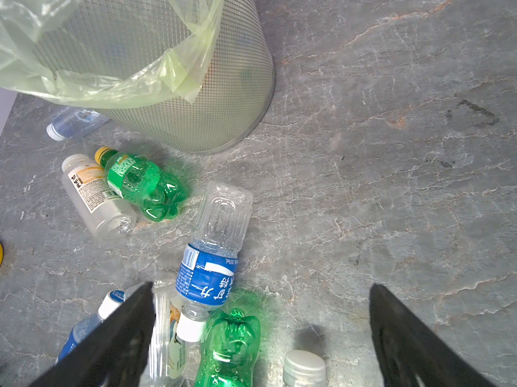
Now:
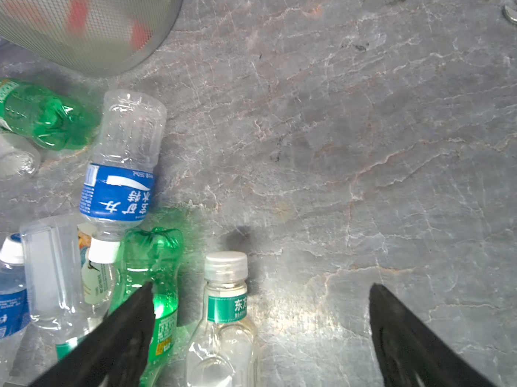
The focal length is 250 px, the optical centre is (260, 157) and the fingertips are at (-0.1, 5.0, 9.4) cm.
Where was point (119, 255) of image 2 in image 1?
[204, 336]
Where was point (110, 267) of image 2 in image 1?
[193, 345]
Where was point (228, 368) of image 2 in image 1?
out of view
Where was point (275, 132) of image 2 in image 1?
[355, 234]
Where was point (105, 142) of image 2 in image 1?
[206, 230]
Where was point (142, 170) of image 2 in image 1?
[232, 257]
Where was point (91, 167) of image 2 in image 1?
[191, 250]
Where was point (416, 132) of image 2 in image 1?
[510, 262]
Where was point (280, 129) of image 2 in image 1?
[360, 232]
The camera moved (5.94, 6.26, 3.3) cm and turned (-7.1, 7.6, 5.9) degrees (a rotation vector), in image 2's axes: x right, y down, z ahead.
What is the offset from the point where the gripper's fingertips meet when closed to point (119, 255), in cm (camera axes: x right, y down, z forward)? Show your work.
In image 1: (204, 336)
Lens distortion: small
Without the rotation = (204, 336) rotated by (7.1, -7.6, -5.9) degrees = (190, 304)
Disparity in x = 190 - 119 = 71 px
Pixels from centre = 190 - 260 = -70 px
Depth = (focal length · move right - pixels from centre · move ahead) / disparity = (250 · 5.94 - (-70) · 3.3) / 71 = (1485 - (-231)) / 71 = 1716 / 71 = 24.2 cm
Right of the camera ≈ -13.8 cm
Down from the camera ≈ 8.9 cm
From the fingertips = (right, down, depth) - fingertips = (-13.8, 8.9, 24.2) - (-0.1, 5.0, 9.4) = (-13.7, 3.9, 14.8) cm
Would the fingertips close on that exact spot? no
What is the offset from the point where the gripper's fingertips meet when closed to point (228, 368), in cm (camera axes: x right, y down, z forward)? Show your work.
In image 1: out of view, so can't triangulate
Depth ≈ 19.8 cm
Right of the camera ≈ -2.6 cm
Down from the camera ≈ 15.8 cm
From the fingertips = (right, down, depth) - fingertips = (-2.6, 15.8, 19.8) - (-0.1, 5.0, 9.4) = (-2.5, 10.8, 10.4) cm
Would the fingertips close on that exact spot? no
